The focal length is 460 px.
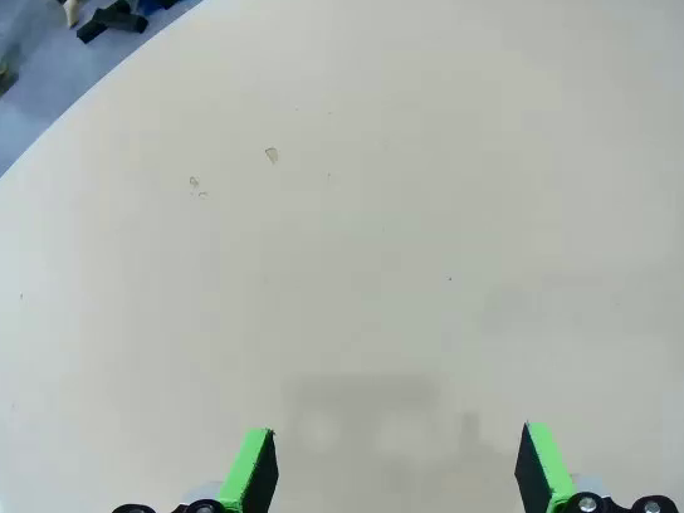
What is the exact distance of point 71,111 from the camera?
0.353m

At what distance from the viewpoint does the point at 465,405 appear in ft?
0.744

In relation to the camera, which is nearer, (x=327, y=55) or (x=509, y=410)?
(x=509, y=410)

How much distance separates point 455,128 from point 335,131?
0.076m

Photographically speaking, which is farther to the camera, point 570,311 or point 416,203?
point 416,203

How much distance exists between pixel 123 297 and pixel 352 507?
0.204m

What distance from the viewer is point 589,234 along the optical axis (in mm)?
232

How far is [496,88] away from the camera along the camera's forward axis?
10.44 inches

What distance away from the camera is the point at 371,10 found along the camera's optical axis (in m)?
0.301

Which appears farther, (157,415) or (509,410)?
(157,415)

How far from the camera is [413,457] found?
22.6 centimetres

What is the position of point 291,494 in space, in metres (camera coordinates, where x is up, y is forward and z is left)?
(-0.136, 0.235, 0.028)

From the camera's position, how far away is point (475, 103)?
26.6 cm

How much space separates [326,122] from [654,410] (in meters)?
0.264

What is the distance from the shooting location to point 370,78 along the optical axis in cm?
28.6

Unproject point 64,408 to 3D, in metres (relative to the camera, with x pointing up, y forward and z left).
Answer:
(-0.112, 0.283, 0.207)

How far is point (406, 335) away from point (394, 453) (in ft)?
0.214

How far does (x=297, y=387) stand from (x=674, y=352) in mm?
220

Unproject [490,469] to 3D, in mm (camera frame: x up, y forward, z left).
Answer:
(-112, 215, -81)

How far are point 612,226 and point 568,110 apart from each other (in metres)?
0.078

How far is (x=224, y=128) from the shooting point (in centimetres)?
30.3
